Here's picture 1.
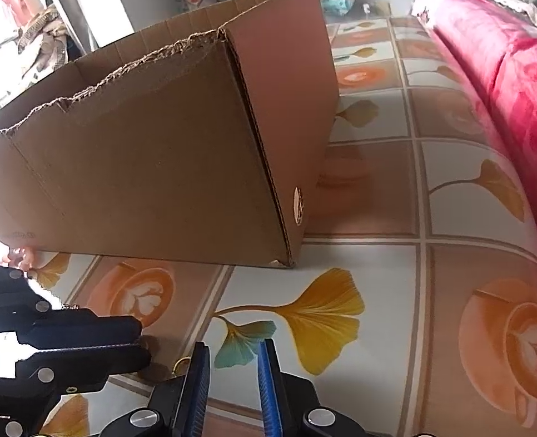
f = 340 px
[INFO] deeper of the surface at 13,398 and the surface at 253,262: The surface at 253,262
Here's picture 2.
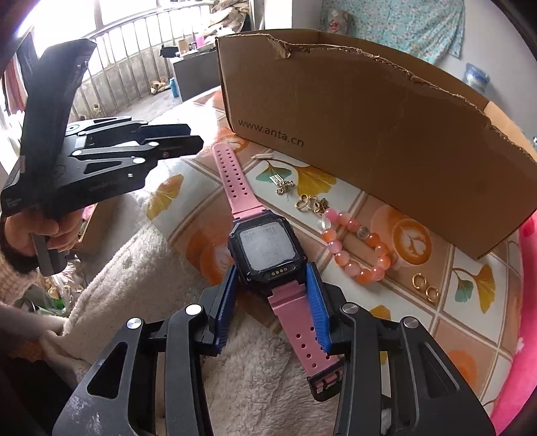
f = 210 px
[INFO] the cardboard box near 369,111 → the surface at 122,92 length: 248.5 centimeters
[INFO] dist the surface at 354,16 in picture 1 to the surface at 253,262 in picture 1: 209.8 centimeters
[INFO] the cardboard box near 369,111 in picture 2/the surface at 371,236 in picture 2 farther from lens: The surface at 371,236 in picture 2
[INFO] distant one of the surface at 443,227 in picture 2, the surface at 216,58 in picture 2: The surface at 216,58 in picture 2
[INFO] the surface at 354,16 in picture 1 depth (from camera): 176.3 centimeters
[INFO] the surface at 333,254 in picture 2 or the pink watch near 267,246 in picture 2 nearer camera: The pink watch near 267,246 in picture 2
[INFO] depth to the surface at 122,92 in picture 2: 140.5 centimeters
